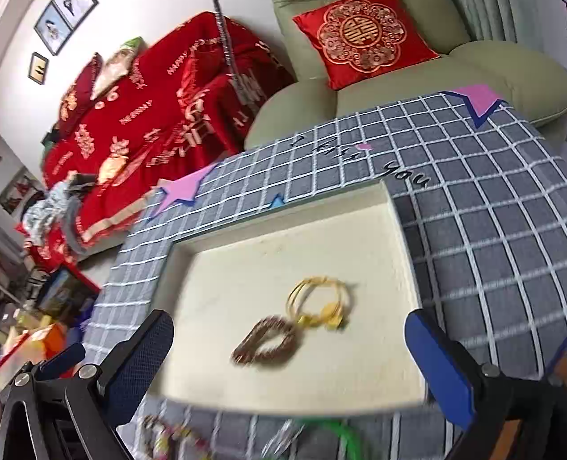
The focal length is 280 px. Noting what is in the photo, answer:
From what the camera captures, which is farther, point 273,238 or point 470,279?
point 273,238

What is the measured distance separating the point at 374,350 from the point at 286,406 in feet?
0.279

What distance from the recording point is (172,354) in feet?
0.909

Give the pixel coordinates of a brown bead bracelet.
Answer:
(266, 342)

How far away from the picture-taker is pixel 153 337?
88mm

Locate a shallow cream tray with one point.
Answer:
[399,244]

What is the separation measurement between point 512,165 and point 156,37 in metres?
1.972

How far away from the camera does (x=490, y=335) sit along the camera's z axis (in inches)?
6.01

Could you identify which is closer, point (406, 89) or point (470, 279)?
point (470, 279)

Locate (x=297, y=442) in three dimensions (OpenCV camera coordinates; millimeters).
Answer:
(10, 166, 167)

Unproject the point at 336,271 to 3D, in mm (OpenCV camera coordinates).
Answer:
(51, 39, 257)

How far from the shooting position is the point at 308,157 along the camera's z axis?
0.409 m

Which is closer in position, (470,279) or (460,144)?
(470,279)

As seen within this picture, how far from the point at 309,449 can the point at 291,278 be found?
0.543 feet

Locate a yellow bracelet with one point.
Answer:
[320, 300]

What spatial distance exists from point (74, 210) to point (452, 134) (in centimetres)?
198.9

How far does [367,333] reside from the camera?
20.4cm

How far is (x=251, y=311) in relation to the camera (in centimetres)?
27.0

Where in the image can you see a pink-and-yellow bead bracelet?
[183, 456]

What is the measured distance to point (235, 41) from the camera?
3.960 feet

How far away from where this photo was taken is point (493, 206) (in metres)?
0.217
